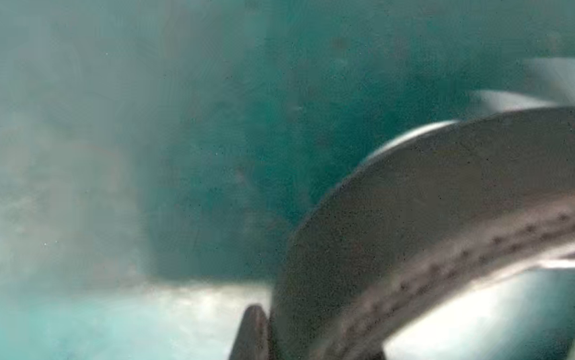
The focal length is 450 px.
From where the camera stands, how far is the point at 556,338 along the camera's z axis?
4.91 inches

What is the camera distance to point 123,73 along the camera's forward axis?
0.316 feet

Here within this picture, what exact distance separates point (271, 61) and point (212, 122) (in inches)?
0.73

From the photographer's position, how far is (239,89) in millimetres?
99

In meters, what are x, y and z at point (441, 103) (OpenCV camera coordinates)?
(0.035, -0.017, 0.103)

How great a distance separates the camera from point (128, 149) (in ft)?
0.338

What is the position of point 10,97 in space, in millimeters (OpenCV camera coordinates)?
(-61, -17, 97)

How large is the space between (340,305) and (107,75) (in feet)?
0.214

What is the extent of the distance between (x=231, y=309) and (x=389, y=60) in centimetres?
6.9

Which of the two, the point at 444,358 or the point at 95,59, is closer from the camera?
the point at 95,59

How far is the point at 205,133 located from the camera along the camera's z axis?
103mm

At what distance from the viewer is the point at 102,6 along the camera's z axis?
91 millimetres

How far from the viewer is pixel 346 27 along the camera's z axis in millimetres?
95

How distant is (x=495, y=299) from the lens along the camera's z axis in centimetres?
11.9

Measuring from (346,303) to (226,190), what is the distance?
44 mm

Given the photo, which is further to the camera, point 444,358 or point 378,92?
point 444,358

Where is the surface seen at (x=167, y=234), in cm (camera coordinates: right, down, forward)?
(-2.9, 1.1, 11.2)

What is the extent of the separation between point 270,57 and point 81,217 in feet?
0.186

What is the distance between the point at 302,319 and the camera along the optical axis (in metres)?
0.080

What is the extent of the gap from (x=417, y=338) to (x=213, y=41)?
85 millimetres
